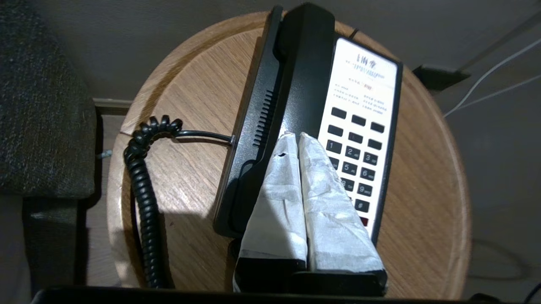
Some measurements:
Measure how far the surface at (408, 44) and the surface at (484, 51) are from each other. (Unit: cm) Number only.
19.7
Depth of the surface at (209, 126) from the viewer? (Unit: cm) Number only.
26.2
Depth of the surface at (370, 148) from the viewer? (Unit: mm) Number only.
265
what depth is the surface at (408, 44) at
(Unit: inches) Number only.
22.2
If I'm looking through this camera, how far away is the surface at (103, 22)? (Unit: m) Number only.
0.423
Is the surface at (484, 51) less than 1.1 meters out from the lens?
yes
